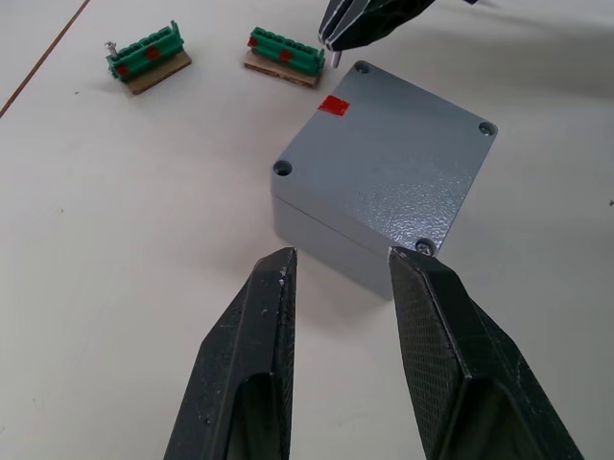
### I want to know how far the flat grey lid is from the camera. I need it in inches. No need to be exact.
6 inches

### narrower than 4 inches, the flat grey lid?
yes

